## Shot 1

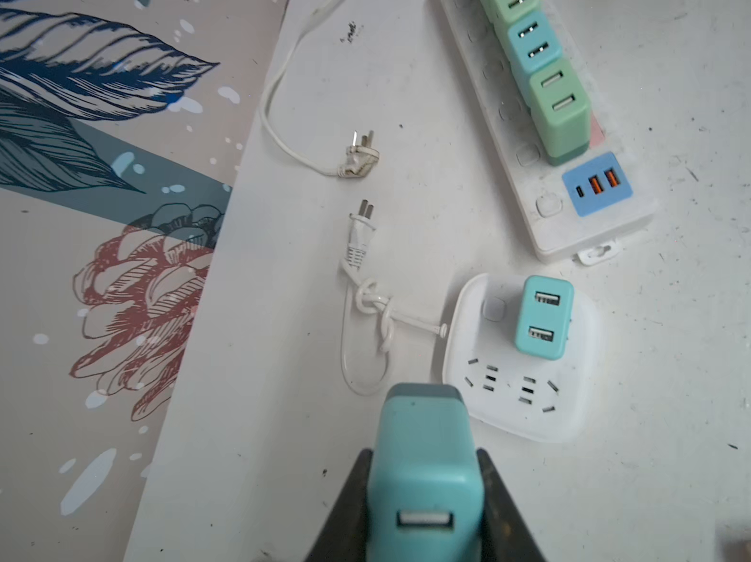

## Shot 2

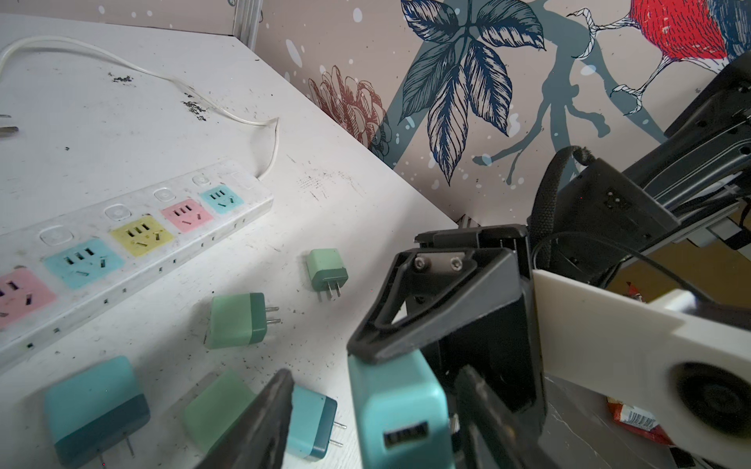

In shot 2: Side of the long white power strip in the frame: left.
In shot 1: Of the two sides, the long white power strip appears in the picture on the right.
